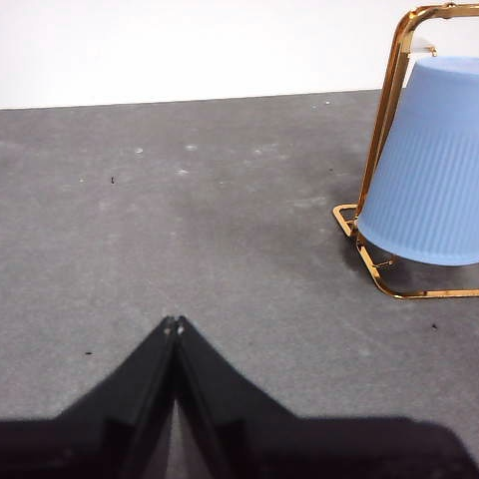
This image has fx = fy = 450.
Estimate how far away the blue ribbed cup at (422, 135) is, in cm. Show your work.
Physical size ≈ 11.7 cm
Edges: (422, 59), (422, 261)
Size in the image = 261 − 59 = 202 px
Distance = focal length × physical size / size in the image = 450 × 11.7 / 202 = 26.1 cm
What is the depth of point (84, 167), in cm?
51.4
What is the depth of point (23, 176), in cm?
50.0
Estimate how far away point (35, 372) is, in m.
0.269
